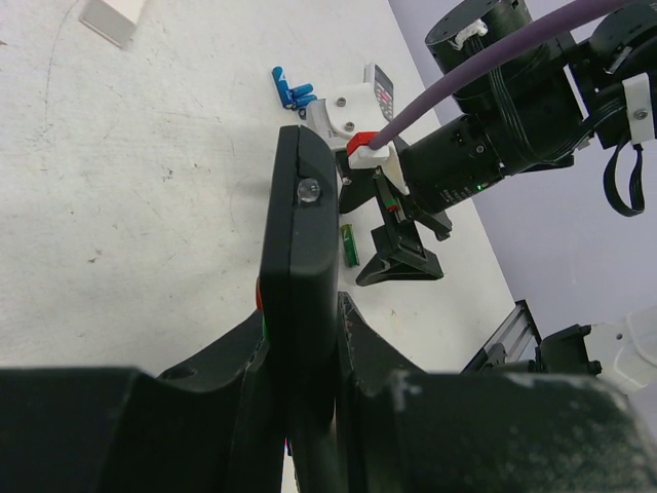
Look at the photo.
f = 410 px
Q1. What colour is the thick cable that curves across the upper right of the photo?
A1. Purple

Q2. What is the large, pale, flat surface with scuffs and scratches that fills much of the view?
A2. It is a tabletop.

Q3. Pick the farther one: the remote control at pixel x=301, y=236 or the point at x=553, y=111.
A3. point at x=553, y=111

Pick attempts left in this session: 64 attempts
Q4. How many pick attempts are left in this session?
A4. There are 64 attempts left in this session.

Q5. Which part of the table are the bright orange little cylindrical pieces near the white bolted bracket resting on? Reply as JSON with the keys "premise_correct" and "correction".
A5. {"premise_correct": false, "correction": "The little cylindrical pieces near the white bolted bracket are blue, not orange."}

